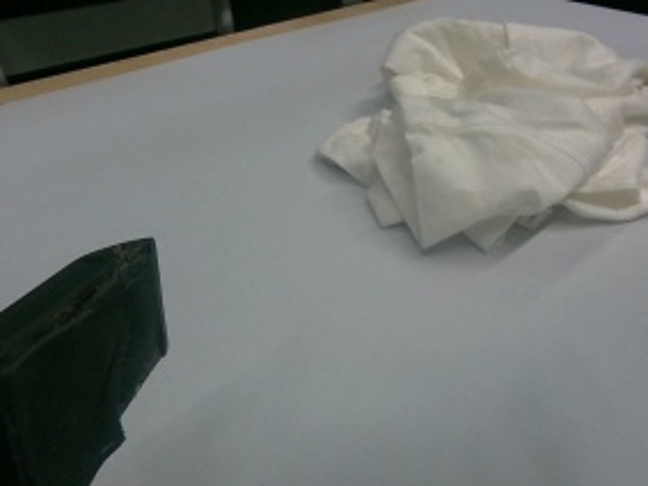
Estimate, in the real 3D scene, the distance from the point at <365, 432> to the point at <399, 388>. Roughly 2.0 cm.
Estimate, in the real 3D scene, the distance from the point at <607, 17> to the point at <607, 14>. Roughly 0.8 cm.
Estimate, in the real 3D scene, the distance from the point at <195, 422> to the point at <502, 466>. Roughly 9.7 cm.
I'd like the distance from the camera to the point at <607, 14>. Roughly 51.5 cm.
